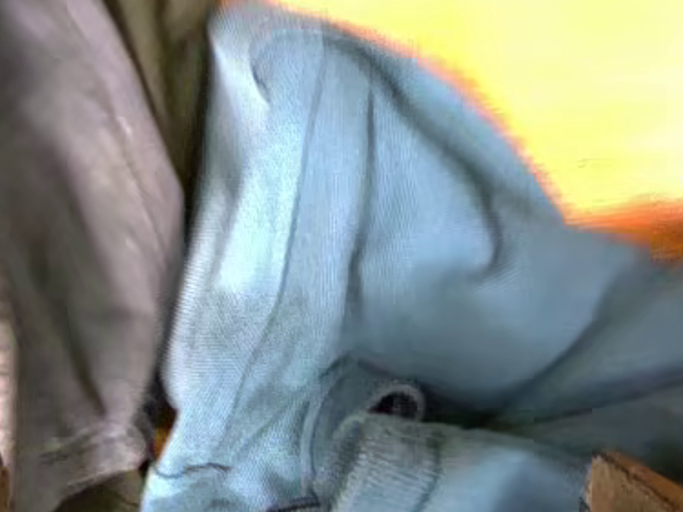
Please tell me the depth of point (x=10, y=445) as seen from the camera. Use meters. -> 0.154 m
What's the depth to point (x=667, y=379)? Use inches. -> 8.4 in
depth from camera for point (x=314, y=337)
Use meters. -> 0.201 m
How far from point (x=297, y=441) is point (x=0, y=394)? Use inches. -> 3.7 in
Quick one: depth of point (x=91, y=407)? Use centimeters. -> 18.6 cm
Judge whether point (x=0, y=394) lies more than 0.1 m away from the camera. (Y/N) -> Y
